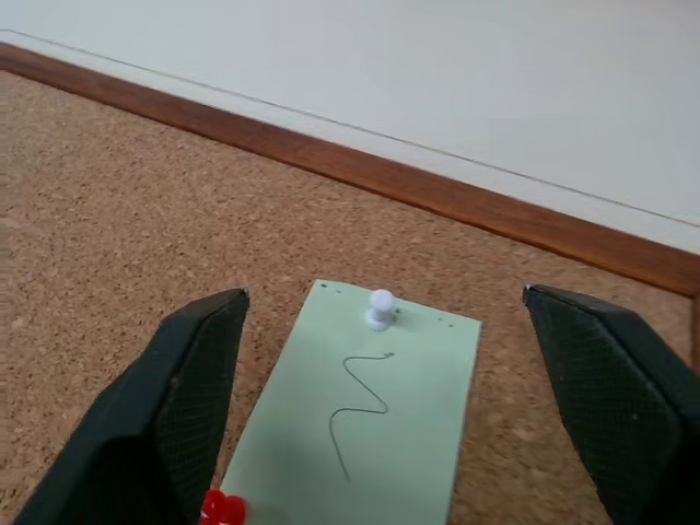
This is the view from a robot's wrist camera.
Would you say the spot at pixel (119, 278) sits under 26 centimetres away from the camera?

Yes.

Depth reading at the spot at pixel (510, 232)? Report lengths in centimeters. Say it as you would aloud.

Fourteen centimetres.

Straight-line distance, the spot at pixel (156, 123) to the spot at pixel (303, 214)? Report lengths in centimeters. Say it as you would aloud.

Nine centimetres.

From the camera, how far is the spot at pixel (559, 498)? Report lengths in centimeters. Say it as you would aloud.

Ten centimetres.

